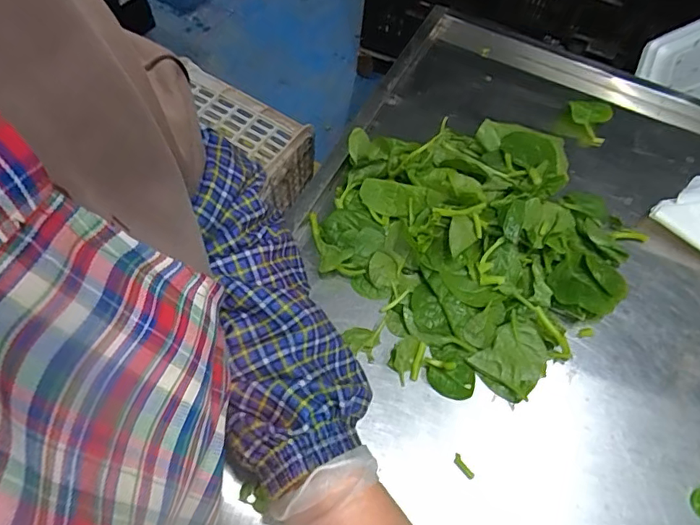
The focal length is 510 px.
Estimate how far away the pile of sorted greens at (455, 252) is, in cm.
54.5
